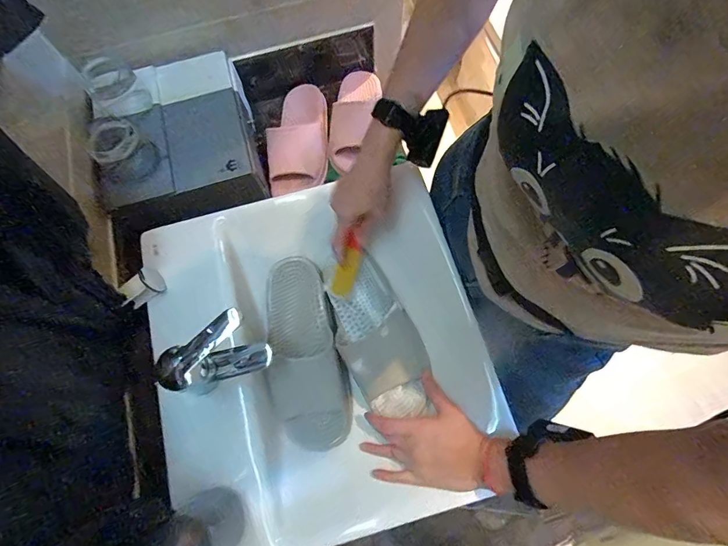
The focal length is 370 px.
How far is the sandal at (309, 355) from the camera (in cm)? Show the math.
Edges: (279, 260), (324, 451)
Actual span ≈ 27.4 cm
Apparent span = √((324 − 279)² + (451 − 260)²) = 196 px
Depth = focal length × actual span ÷ apparent span = 370 × 27.4 ÷ 196 = 51.7 cm
